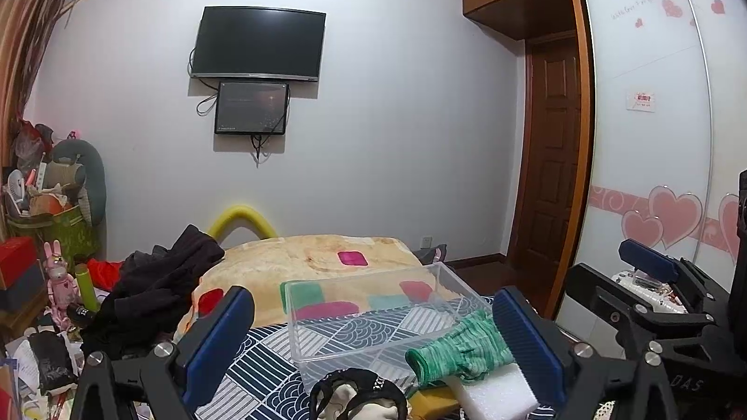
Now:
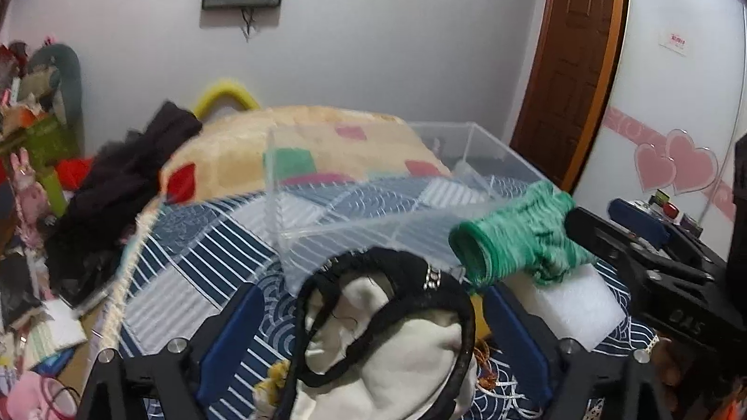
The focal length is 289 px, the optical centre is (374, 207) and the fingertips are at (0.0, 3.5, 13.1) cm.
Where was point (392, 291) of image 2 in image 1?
[357, 390]
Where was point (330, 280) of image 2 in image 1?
[327, 385]
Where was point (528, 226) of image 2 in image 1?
[456, 347]
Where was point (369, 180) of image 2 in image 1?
[365, 311]
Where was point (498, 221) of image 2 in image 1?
[436, 346]
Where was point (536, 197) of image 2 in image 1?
[467, 325]
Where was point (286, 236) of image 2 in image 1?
[304, 361]
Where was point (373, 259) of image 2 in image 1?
[349, 375]
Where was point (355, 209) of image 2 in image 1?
[351, 337]
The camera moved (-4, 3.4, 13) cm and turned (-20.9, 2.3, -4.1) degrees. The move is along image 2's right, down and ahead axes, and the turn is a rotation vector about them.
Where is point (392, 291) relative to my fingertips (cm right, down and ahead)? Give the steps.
In image 1: (357, 390)
Lens distortion: too large to triangulate
Estimated depth ≈ 12.2 cm
Right of the camera ≈ 0.8 cm
Down from the camera ≈ 3.7 cm
From the fingertips = (right, down, depth) − fingertips = (0.8, 3.7, 12.2) − (0.0, 3.5, 13.1) = (0.8, 0.2, -0.9) cm
If I closed now, would that point be between the fingertips? yes
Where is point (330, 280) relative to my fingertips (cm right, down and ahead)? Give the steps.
In image 1: (327, 385)
Lens distortion: too large to triangulate
Estimated depth ≈ 13.5 cm
Right of the camera ≈ -2.1 cm
Down from the camera ≈ 3.6 cm
From the fingertips = (right, down, depth) − fingertips = (-2.1, 3.6, 13.5) − (0.0, 3.5, 13.1) = (-2.1, 0.1, 0.4) cm
If I closed now, would that point be between the fingertips? maybe
